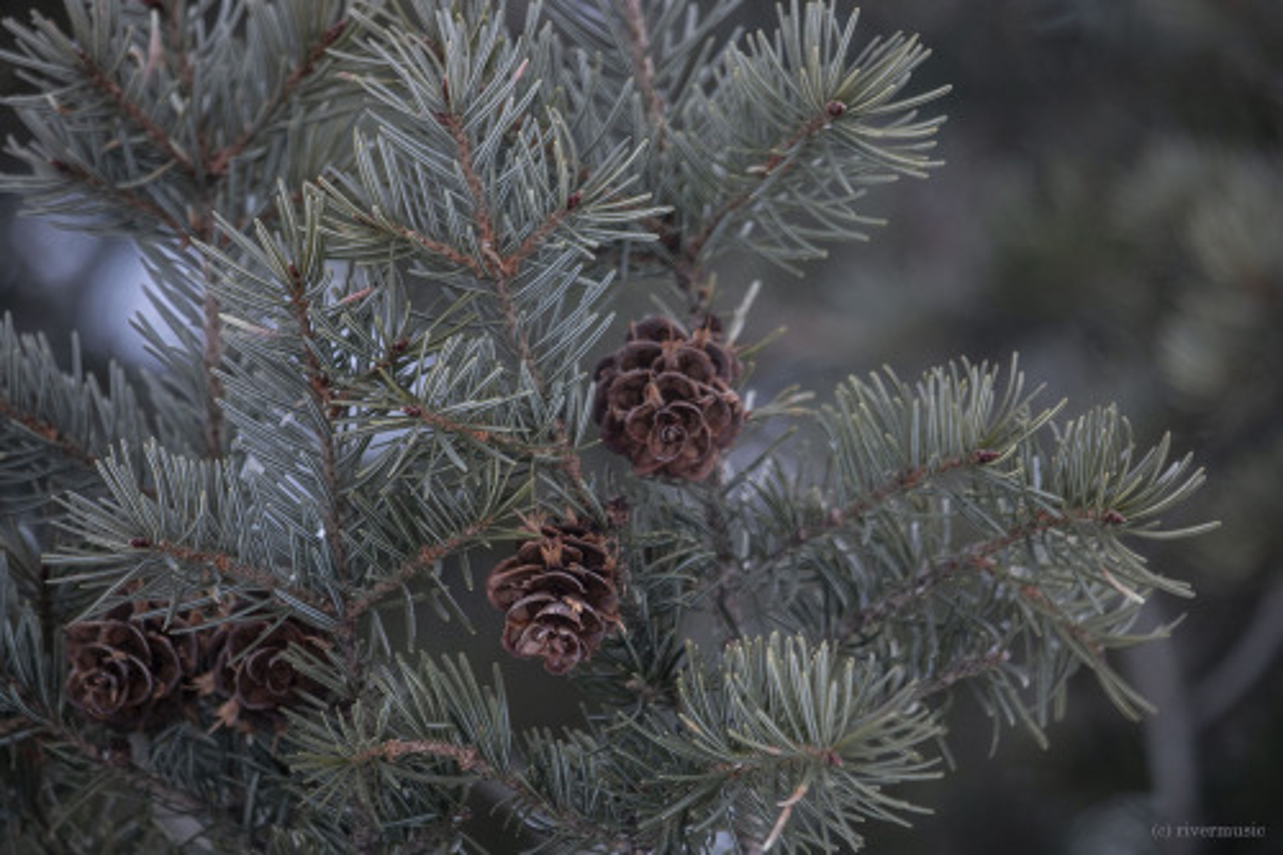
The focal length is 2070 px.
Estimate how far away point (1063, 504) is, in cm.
48.7
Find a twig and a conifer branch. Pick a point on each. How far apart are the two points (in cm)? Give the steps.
Twig: pixel (499, 286), depth ≈ 47.9 cm
Conifer branch: pixel (322, 430), depth ≈ 46.6 cm
Difference across the image ≈ 5.1 cm
Depth difference = 47.9 - 46.6 = 1.3 cm
Total distance = √(difference across the image² + depth difference²) = √(5.1² + 1.3²) = 5.3 cm
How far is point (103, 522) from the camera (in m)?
0.46
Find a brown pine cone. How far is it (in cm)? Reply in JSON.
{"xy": [668, 399], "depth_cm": 50.0}
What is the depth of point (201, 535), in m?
0.47
